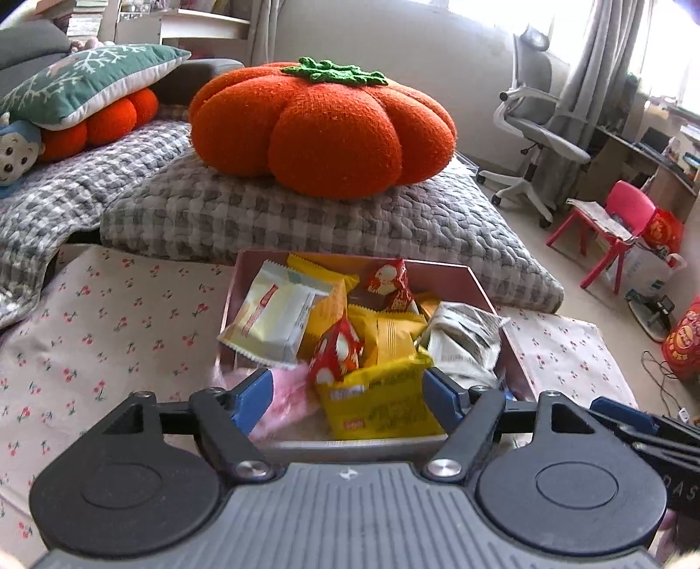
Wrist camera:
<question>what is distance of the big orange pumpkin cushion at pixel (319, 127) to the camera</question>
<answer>0.283 m</answer>
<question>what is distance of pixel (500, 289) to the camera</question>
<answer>0.386 m</answer>
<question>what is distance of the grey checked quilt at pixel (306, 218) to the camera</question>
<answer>0.349 m</answer>
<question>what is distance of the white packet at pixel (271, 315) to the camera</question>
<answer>0.233 m</answer>
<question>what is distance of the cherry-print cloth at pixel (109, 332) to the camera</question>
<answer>0.253 m</answer>
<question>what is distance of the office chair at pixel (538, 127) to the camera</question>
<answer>1.300 m</answer>
